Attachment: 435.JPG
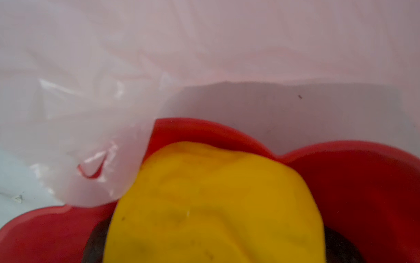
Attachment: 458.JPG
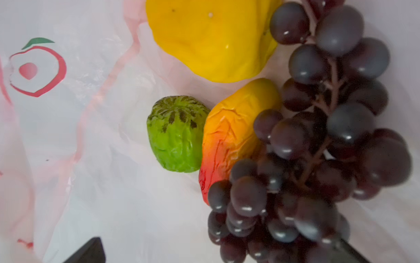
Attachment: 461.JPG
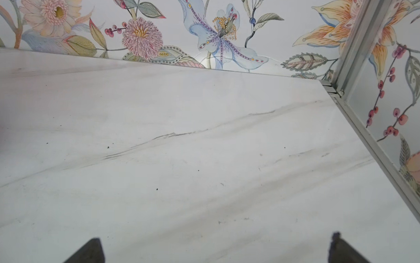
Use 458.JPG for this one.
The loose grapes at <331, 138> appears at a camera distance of 11.0 cm.
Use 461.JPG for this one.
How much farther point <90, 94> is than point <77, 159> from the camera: 10.4 cm.
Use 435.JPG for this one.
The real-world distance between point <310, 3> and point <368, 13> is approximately 2.9 cm.
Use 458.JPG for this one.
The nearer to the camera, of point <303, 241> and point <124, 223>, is point <303, 241>.
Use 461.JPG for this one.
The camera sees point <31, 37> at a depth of 52.5 cm.
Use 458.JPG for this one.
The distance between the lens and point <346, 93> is 10.9 cm.
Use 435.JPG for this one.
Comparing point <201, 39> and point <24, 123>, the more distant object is point <24, 123>.
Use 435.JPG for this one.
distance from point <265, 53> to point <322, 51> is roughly 2.9 cm
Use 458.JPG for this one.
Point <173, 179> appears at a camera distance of 27.7 cm.
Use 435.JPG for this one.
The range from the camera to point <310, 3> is 10.7 cm.
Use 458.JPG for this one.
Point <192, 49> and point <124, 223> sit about 27.3 cm from each other.
